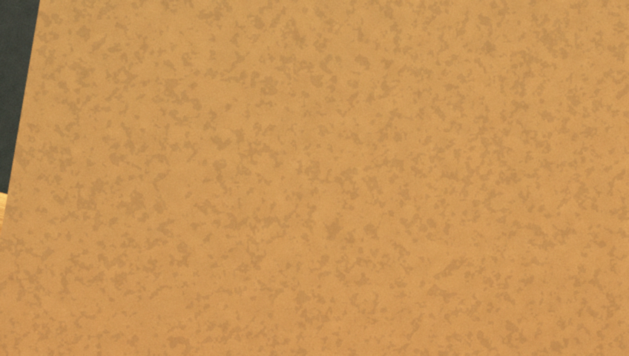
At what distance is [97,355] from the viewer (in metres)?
0.293

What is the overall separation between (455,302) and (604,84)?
7.2 cm

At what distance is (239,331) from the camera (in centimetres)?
29.7

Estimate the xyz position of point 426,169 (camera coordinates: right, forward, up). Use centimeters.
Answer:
(3.0, 29.7, 0.2)

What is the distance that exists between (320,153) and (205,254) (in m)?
0.040

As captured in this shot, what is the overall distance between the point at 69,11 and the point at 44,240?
0.059 metres

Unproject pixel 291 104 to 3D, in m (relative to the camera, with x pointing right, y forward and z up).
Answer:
(-0.006, 0.290, 0.019)

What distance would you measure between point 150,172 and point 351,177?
0.053 m

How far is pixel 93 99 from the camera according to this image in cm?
28.3

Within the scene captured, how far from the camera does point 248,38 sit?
286 millimetres

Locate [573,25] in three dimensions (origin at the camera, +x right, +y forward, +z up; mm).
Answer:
(70, 297, 41)

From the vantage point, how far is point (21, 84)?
2642 mm

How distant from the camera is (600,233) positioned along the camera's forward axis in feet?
1.005

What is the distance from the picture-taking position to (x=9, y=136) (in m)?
2.652

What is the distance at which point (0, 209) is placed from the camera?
801 millimetres

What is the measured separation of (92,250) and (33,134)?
0.034m

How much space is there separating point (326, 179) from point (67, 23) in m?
0.078

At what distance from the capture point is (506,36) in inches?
11.60
